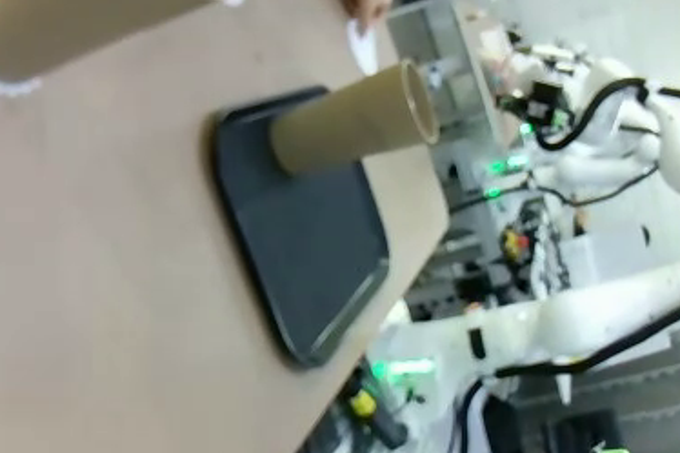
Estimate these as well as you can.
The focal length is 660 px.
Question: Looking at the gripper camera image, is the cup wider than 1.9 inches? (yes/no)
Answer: Yes

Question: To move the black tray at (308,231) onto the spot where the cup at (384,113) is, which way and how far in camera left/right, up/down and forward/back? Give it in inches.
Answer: right by 3.1, up by 4.4, back by 3.6

